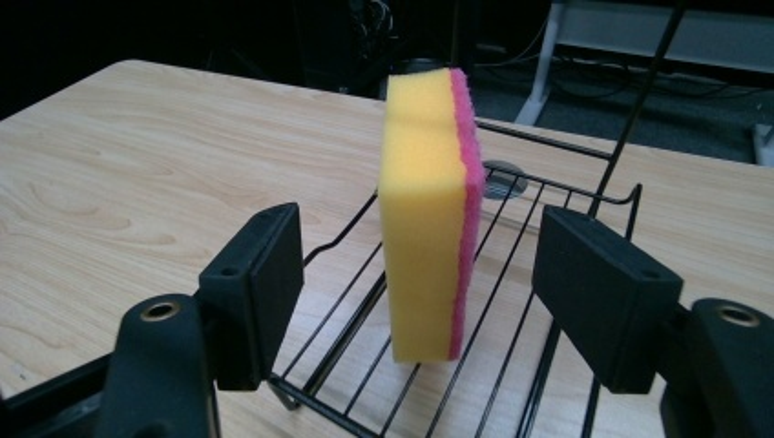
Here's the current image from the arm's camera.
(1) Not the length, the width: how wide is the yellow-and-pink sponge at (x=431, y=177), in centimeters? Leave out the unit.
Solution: 2.8
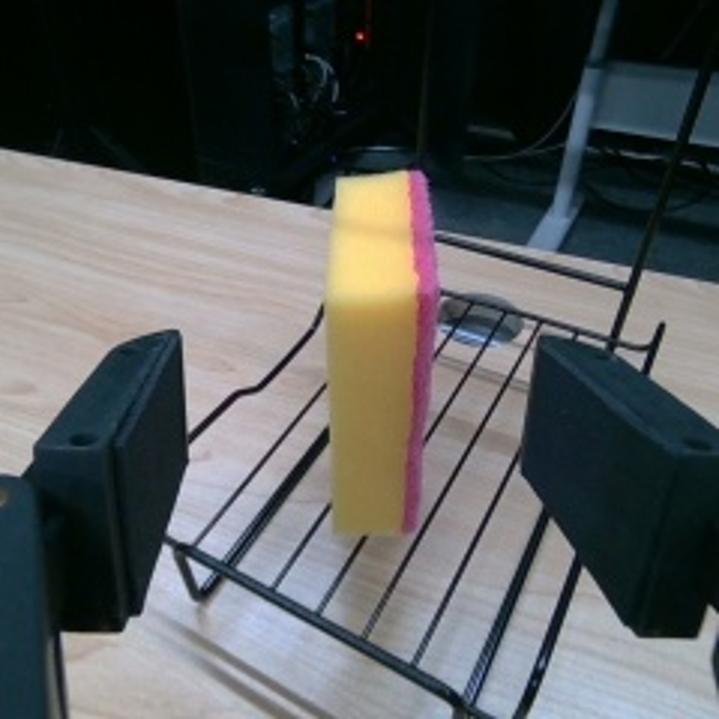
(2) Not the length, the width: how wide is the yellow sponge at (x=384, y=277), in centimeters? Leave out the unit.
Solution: 2.7
